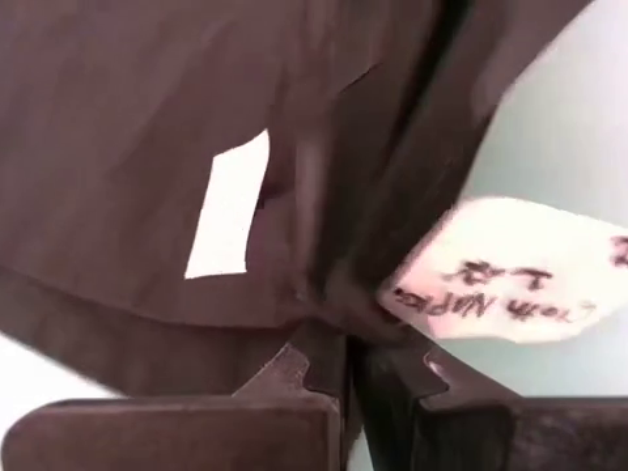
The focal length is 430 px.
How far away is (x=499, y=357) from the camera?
0.377ft

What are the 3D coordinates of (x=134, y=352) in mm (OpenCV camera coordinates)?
(-56, 37, 131)

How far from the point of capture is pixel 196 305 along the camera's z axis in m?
0.135

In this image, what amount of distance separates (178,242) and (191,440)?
116 mm

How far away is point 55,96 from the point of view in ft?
0.545

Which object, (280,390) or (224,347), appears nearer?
(280,390)

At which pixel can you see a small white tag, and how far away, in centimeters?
[230,207], 14.7 centimeters

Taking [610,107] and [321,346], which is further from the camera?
[610,107]

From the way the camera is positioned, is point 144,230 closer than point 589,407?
No

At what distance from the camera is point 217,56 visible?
167 mm

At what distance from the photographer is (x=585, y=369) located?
0.112 m

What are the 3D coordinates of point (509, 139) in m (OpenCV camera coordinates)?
(0.063, -0.031, 0.136)

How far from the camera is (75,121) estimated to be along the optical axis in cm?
16.2

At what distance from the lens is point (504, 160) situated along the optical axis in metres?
0.134

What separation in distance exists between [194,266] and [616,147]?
13.9 centimetres

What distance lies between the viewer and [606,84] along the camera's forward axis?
0.453ft

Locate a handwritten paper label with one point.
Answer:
[516,288]

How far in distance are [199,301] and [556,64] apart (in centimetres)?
14.3
